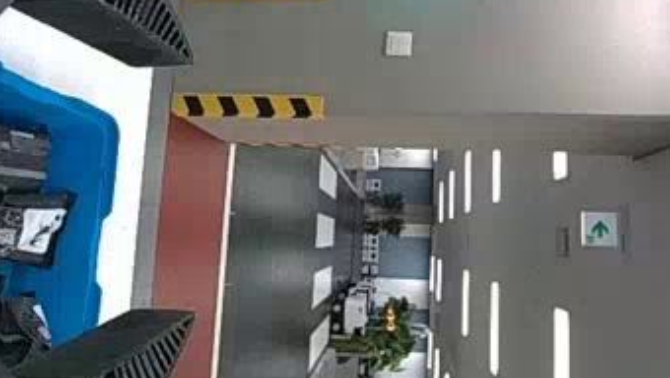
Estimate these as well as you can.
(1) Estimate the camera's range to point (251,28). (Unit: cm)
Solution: 225cm.
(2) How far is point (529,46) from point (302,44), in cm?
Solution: 112cm.
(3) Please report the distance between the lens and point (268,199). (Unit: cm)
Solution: 438cm.
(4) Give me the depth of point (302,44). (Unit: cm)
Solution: 220cm.
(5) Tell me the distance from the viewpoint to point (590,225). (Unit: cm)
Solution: 279cm.
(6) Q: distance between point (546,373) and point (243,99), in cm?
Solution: 389cm.
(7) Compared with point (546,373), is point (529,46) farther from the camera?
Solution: No.
